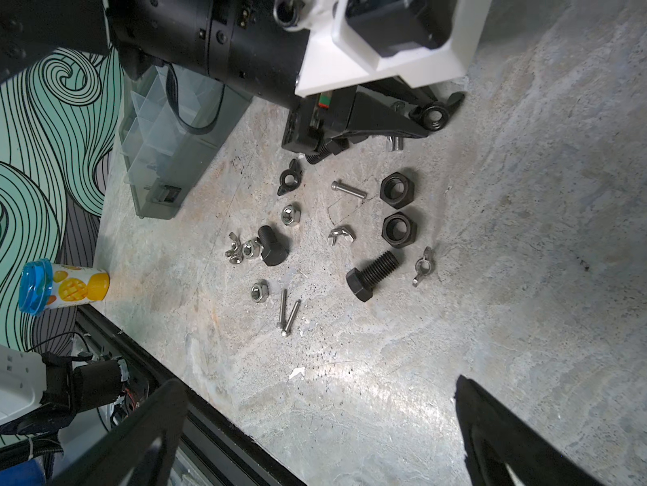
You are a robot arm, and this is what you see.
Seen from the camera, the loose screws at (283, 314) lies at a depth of 27.8 cm.
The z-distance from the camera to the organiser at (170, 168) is 36.2 cm.
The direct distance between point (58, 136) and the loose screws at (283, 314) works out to 69.6 cm.
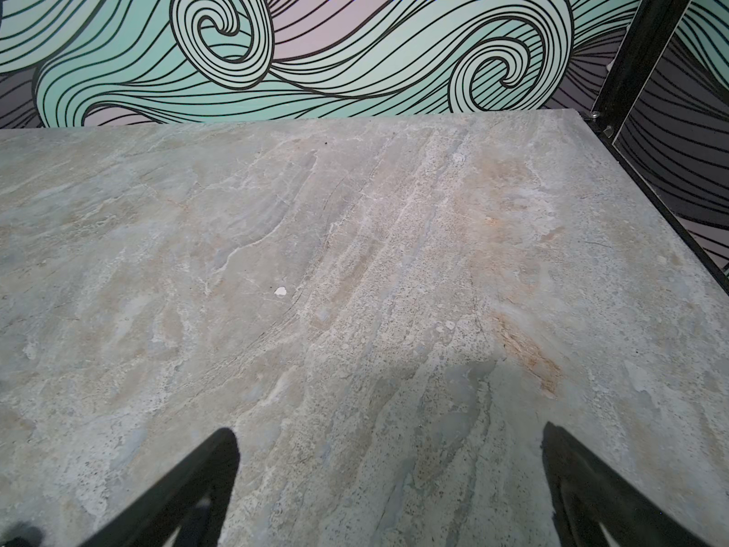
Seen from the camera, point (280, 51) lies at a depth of 37.1 cm.
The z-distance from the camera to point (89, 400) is 18.4 cm.
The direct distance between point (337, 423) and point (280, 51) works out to 39.2 cm.
